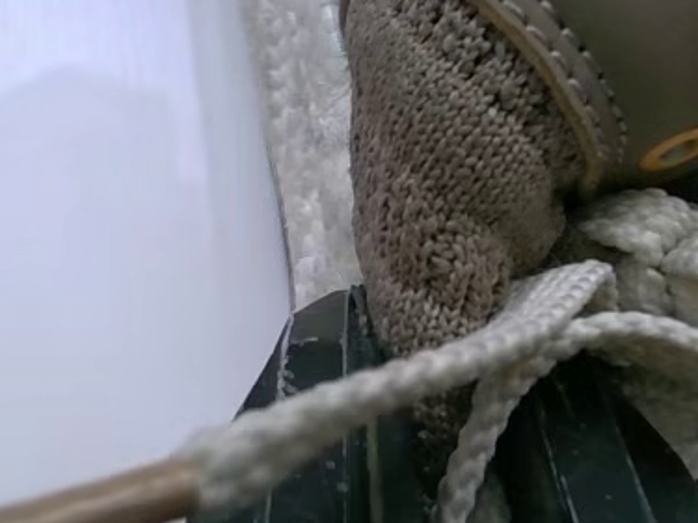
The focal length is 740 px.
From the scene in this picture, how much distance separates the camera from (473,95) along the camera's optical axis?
0.066 meters

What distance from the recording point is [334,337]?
0.071 m

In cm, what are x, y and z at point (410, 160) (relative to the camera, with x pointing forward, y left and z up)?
(7.0, -0.6, 1.0)

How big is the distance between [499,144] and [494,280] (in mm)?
13

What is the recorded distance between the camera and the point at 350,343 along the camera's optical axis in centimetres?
7.1

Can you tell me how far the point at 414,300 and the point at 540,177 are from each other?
0.053 feet

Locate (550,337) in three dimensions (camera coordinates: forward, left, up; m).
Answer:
(0.064, -0.017, -0.007)

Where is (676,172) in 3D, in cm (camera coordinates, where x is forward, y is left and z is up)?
(7.3, -3.3, 0.9)

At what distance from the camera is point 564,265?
73mm

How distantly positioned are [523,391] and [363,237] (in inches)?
0.88

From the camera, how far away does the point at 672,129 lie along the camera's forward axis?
68 millimetres

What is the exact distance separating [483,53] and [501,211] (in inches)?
0.57

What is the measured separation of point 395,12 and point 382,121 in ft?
0.034

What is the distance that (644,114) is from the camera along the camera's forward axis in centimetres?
6.7

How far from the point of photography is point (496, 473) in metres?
0.069

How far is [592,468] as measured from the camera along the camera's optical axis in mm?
61

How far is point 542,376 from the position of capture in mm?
69

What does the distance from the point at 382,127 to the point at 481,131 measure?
11 millimetres
